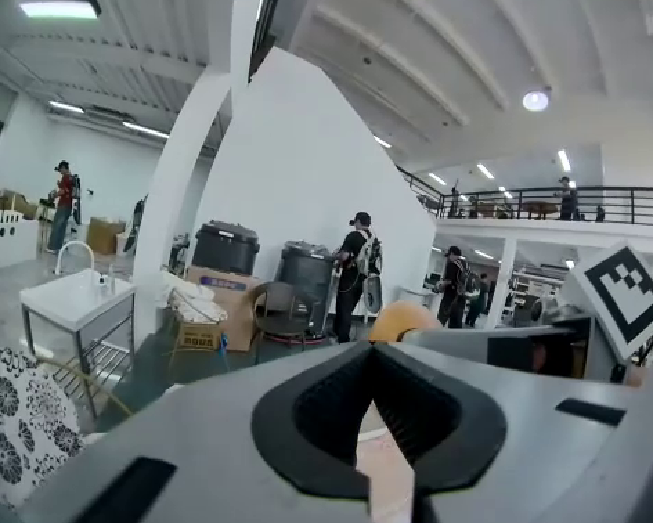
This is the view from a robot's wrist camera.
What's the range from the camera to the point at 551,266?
506.3 centimeters
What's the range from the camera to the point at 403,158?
734.7 centimeters
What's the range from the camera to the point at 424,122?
532.9 centimeters
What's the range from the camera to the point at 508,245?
347.5 centimeters
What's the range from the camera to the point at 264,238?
250.3 centimeters
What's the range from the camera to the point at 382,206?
306.5 centimeters
